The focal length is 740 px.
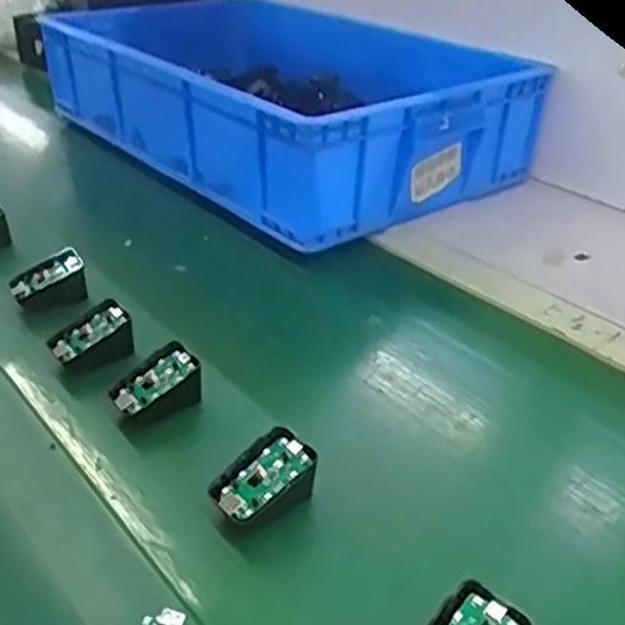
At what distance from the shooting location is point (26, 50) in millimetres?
1432

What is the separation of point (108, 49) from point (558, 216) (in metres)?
0.593

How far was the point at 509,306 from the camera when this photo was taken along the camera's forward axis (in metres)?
0.683

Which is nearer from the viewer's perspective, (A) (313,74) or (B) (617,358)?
(B) (617,358)

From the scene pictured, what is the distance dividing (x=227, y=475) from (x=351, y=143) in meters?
0.391

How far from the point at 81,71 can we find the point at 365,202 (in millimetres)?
489

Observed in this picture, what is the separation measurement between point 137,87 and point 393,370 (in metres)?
0.564

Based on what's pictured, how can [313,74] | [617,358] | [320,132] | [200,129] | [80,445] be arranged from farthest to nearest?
1. [313,74]
2. [200,129]
3. [320,132]
4. [617,358]
5. [80,445]

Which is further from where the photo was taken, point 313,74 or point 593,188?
point 313,74

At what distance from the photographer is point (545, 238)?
0.833m

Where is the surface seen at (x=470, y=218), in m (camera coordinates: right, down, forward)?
(0.185, -0.110, 0.879)

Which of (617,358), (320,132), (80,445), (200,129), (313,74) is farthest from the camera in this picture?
(313,74)

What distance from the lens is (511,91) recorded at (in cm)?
88.2

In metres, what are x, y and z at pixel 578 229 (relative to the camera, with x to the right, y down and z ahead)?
(0.302, -0.095, 0.856)

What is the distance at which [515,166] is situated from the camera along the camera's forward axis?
95.2cm

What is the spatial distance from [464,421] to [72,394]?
319 millimetres

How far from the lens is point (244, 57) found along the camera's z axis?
4.401 ft

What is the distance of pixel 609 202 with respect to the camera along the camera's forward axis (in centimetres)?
92.1

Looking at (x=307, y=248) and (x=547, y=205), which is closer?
(x=307, y=248)

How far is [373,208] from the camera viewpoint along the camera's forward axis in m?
0.810

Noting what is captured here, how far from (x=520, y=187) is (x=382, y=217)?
0.237 metres

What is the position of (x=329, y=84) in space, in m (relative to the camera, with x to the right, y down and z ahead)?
(0.025, -0.336, 1.102)

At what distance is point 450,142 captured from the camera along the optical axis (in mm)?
850
